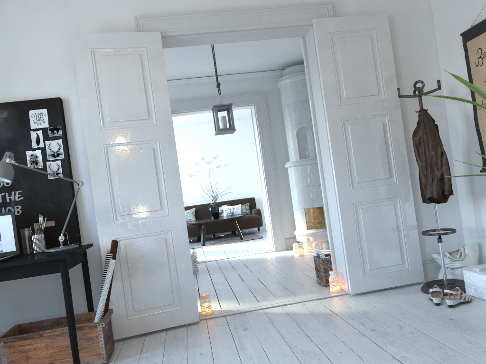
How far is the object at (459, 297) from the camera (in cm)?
298.1
